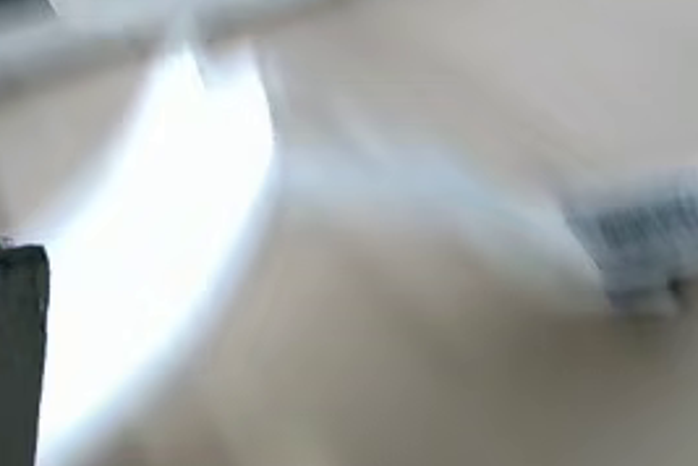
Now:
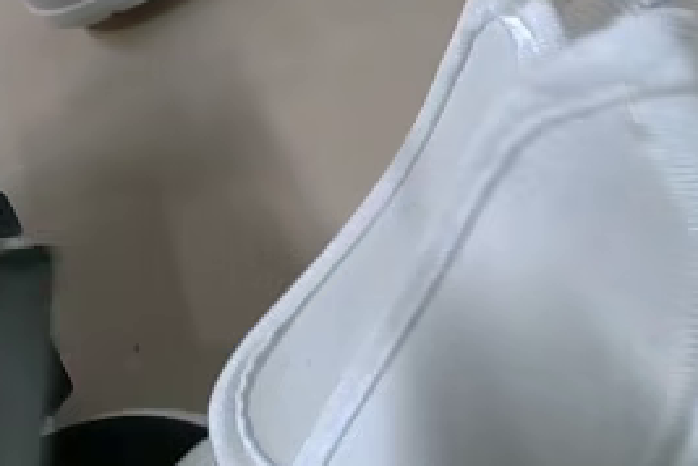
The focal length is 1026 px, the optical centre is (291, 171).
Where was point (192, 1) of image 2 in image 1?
out of view
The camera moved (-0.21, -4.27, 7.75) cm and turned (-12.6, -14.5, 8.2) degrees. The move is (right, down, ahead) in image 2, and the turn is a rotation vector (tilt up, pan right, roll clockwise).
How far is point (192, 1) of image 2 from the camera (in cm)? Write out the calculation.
In image 1: out of view, so can't triangulate
Depth by eye ≈ 29.9 cm
